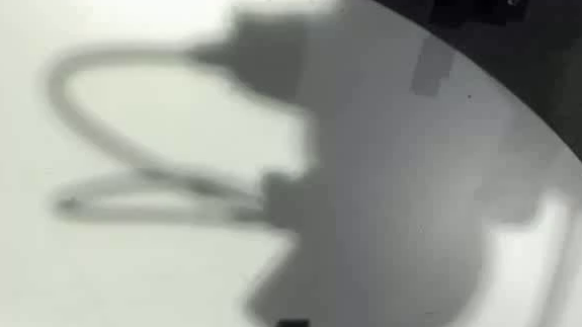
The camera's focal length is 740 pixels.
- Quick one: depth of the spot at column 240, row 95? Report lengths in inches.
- 18.9 in
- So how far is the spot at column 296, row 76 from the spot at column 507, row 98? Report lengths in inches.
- 5.5 in
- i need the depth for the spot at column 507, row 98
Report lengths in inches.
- 19.1 in
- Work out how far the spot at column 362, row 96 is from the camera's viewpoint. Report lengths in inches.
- 19.0 in
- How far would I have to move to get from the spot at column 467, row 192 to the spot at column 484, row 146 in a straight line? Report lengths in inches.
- 1.3 in
